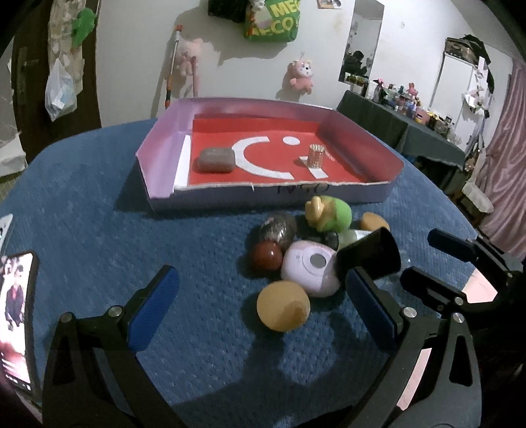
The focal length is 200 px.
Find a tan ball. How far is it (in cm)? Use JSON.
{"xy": [283, 306], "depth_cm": 12.7}
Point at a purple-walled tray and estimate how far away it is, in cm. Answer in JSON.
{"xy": [164, 155], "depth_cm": 25.7}
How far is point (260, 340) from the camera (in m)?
0.122
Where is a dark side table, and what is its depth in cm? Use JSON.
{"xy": [411, 128], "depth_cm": 85.9}
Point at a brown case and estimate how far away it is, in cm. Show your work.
Pixel: (215, 160)
Edge pixels: (197, 160), (235, 160)
Span in pixels = 235 - 197 = 38 px
Physical span ≈ 5.0 cm
Distance from the camera = focal length × physical span / span in pixels = 200 × 5.0 / 38 = 26.3 cm
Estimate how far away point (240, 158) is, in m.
0.296
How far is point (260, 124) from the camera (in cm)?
36.5
